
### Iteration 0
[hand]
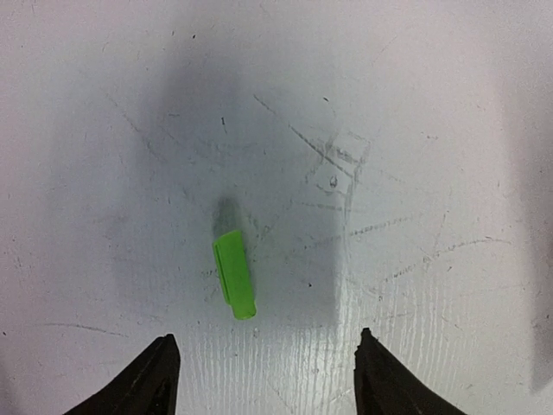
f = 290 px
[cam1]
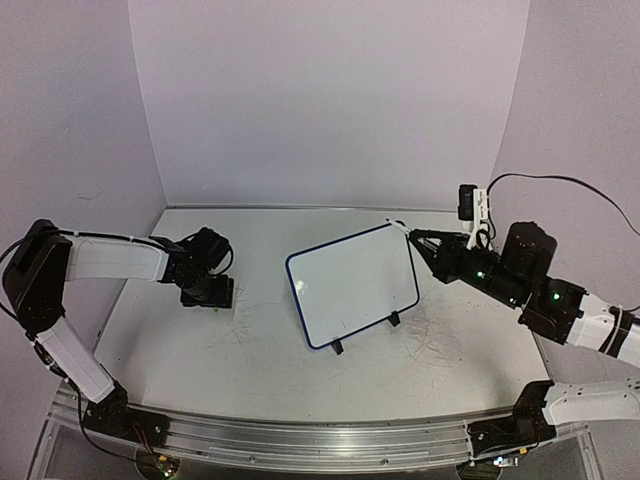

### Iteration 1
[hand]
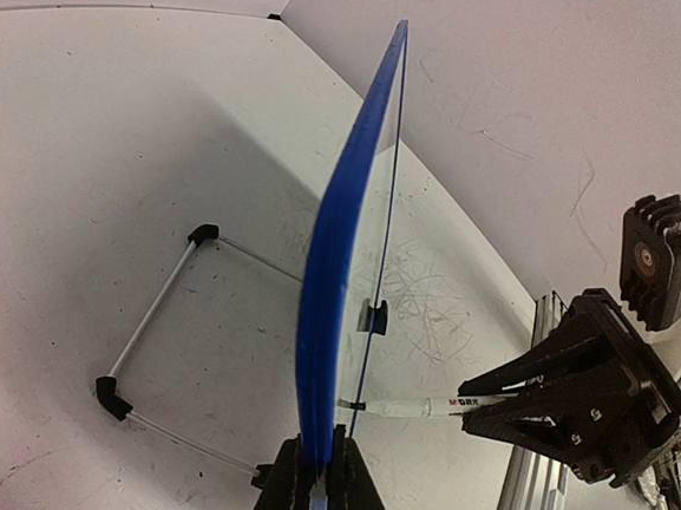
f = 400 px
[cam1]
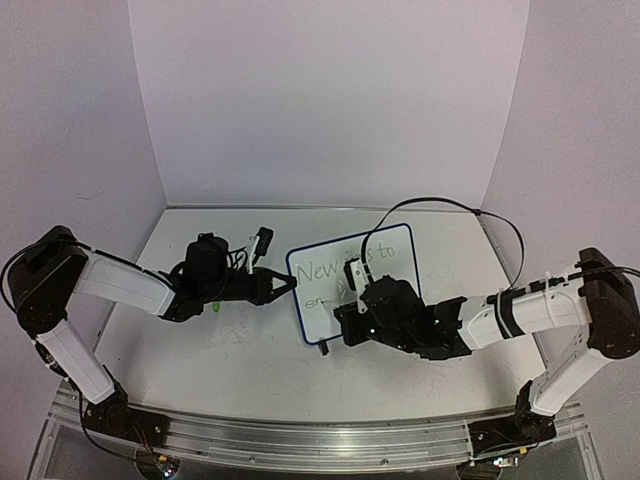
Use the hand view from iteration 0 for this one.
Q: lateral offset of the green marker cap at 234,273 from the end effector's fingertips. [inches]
0.7in left

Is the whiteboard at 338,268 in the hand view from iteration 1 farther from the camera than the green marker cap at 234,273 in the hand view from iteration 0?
no

